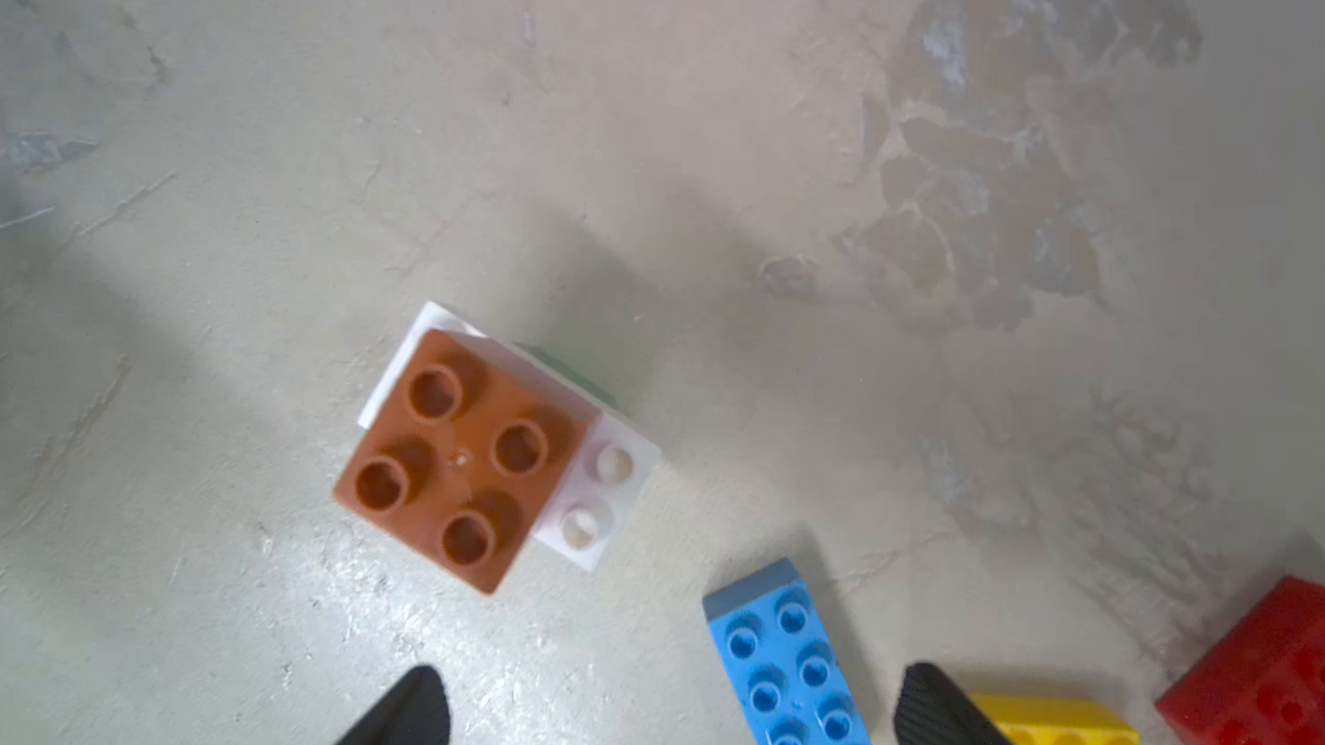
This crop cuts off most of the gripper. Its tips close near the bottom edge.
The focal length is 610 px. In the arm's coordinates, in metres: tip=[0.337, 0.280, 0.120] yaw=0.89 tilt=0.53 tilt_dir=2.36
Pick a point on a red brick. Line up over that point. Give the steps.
Red brick: pixel (1286, 694)
Where the gripper would land: (656, 547)
Error right in the picture ≈ 0.195 m
Error up in the picture ≈ -0.037 m
Picture right, in the arm's axes = (cos(yaw), sin(yaw)) = (cos(0.89), sin(0.89)) = (0.629, 0.777)
Picture up, in the arm's axes = (-sin(yaw), cos(yaw)) = (-0.777, 0.629)
Move = error right × picture right + error up × picture up = 0.195 × (0.629, 0.777) + (-0.037) × (-0.777, 0.629) = (0.151, 0.128) m
Target = tip + move = (0.337, 0.280) + (0.151, 0.128) = (0.488, 0.408) m
Distance to move = √(0.151² + 0.128²) = 0.198 m
Already lined up (within 0.02 m)? 0.198 ≥ 0.02, so no
